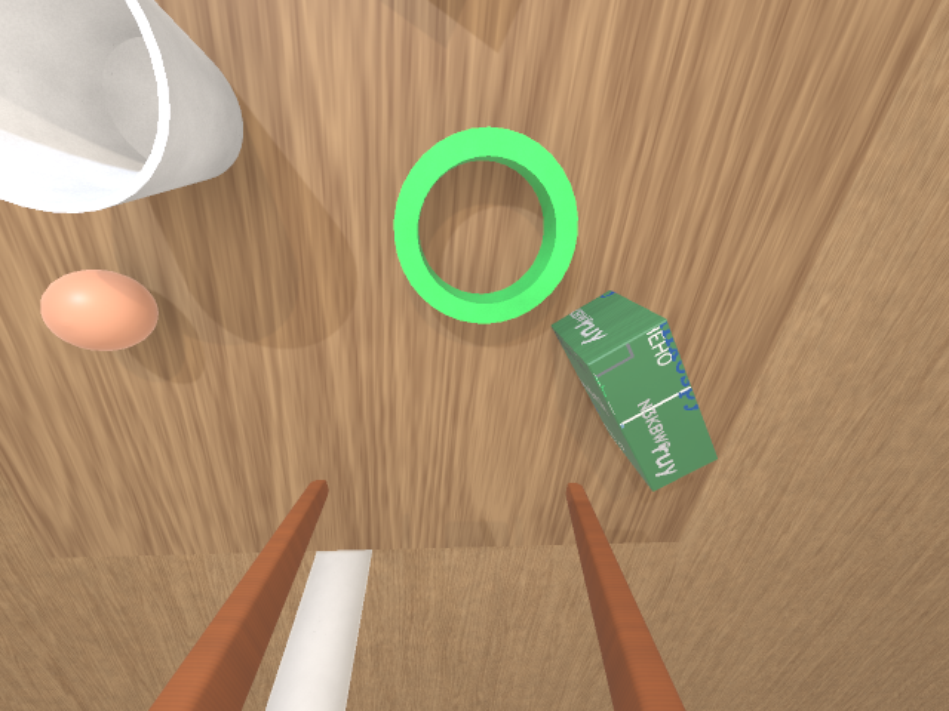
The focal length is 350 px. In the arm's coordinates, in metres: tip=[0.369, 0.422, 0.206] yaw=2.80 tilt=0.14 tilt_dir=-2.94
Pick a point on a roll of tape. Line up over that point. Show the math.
Roll of tape: at (552, 209)
Going straight down, the gripper lands at: (438, 335)
Error right in the image ≈ 0.064 m
Error up in the image ≈ 0.079 m
Image right, in the arm's axes = (cos(yaw), sin(yaw)) = (cos(2.80), sin(2.80)) = (-0.942, 0.335)
Image up, in the arm's axes = (-sin(yaw), cos(yaw)) = (-0.335, -0.942)
Move = error right · image right + error up · image up = 0.064 · (-0.942, 0.335) + 0.079 · (-0.335, -0.942) = (-0.087, -0.053) m
New position = tip + move = (0.369, 0.422) + (-0.087, -0.053) = (0.282, 0.369) m
Length of the move = √((-0.087)² + (-0.053)²) = 0.102 m
Lined up to begin with (within 0.02 m)? 0.102 ≥ 0.02, so no
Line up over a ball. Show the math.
Ball: at (98, 310)
Going straight down, the gripper lands at: (438, 335)
Error right in the image ≈ -0.164 m
Error up in the image ≈ 0.034 m
Image right, in the arm's axes = (cos(yaw), sin(yaw)) = (cos(2.80), sin(2.80)) = (-0.942, 0.335)
Image up, in the arm's axes = (-sin(yaw), cos(yaw)) = (-0.335, -0.942)
Move = error right · image right + error up · image up = -0.164 · (-0.942, 0.335) + 0.034 · (-0.335, -0.942) = (0.143, -0.087) m
New position = tip + move = (0.369, 0.422) + (0.143, -0.087) = (0.512, 0.335) m
Length of the move = √(0.143² + (-0.087)²) = 0.167 m
Lined up to begin with (within 0.02 m)? 0.167 ≥ 0.02, so no
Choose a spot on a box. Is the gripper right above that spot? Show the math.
Box: at (638, 385)
Going straight down, the gripper lands at: (438, 335)
Error right in the image ≈ 0.107 m
Error up in the image ≈ -0.010 m
Image right, in the arm's axes = (cos(yaw), sin(yaw)) = (cos(2.80), sin(2.80)) = (-0.942, 0.335)
Image up, in the arm's axes = (-sin(yaw), cos(yaw)) = (-0.335, -0.942)
Move = error right · image right + error up · image up = 0.107 · (-0.942, 0.335) + (-0.010) · (-0.335, -0.942) = (-0.097, 0.045) m
New position = tip + move = (0.369, 0.422) + (-0.097, 0.045) = (0.272, 0.467) m
Length of the move = √((-0.097)² + 0.045²) = 0.107 m
Lined up (within 0.02 m)? 0.107 ≥ 0.02, so no
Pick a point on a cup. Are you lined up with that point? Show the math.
Cup: at (107, 105)
Going straight down, the gripper lands at: (438, 335)
Error right in the image ≈ -0.152 m
Error up in the image ≈ 0.124 m
Image right, in the arm's axes = (cos(yaw), sin(yaw)) = (cos(2.80), sin(2.80)) = (-0.942, 0.335)
Image up, in the arm's axes = (-sin(yaw), cos(yaw)) = (-0.335, -0.942)
Move = error right · image right + error up · image up = -0.152 · (-0.942, 0.335) + 0.124 · (-0.335, -0.942) = (0.102, -0.168) m
New position = tip + move = (0.369, 0.422) + (0.102, -0.168) = (0.471, 0.254) m
Length of the move = √(0.102² + (-0.168)²) = 0.197 m
Lined up (within 0.02 m)? 0.197 ≥ 0.02, so no
